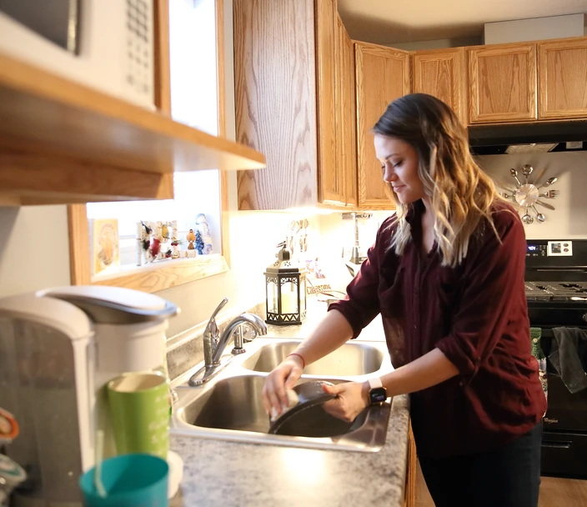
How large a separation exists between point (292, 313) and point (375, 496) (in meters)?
1.28

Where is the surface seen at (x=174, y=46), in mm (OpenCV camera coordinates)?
(-397, -693, 1612)

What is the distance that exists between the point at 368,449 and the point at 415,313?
40cm

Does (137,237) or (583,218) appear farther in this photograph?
(583,218)

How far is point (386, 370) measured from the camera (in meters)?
1.44

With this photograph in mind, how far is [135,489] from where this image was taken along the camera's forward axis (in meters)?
0.62

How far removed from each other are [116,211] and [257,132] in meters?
0.73

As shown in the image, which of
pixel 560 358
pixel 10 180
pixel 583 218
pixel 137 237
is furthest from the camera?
pixel 583 218

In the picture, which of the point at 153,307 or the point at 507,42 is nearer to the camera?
the point at 153,307

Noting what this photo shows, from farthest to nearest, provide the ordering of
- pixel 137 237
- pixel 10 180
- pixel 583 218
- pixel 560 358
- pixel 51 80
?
pixel 583 218 > pixel 560 358 > pixel 137 237 > pixel 10 180 > pixel 51 80

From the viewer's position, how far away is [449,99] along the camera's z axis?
2951mm

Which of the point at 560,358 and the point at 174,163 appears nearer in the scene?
the point at 174,163

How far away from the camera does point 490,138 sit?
2867 mm

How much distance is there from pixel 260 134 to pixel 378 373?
3.28ft

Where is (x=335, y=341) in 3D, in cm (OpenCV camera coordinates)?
(12, 25, 136)

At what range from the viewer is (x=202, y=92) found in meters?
1.71

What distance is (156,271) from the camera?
1.29 meters

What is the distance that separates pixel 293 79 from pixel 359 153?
1032mm

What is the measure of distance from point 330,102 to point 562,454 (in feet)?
7.36

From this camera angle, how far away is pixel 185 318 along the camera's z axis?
57.8 inches

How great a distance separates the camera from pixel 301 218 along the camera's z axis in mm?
2869

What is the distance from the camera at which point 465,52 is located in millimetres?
2930

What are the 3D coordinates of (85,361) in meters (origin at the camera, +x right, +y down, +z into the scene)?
(-0.26, 0.14, 0.60)
